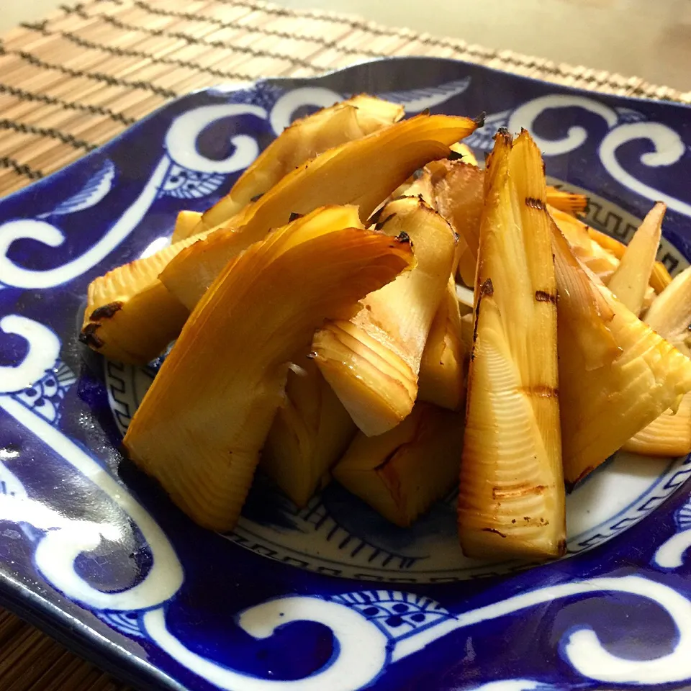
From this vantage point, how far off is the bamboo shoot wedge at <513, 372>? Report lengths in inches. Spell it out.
Nine inches.
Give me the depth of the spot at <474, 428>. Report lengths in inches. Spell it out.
Nine inches.
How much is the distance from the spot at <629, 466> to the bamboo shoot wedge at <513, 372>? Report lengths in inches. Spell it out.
Two inches.
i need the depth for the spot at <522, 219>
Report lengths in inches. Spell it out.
Nine inches.
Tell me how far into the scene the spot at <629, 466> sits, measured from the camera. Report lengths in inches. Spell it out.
Ten inches.
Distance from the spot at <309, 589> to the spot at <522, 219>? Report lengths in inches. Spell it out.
Four inches.
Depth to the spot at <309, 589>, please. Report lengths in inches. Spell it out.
Nine inches.
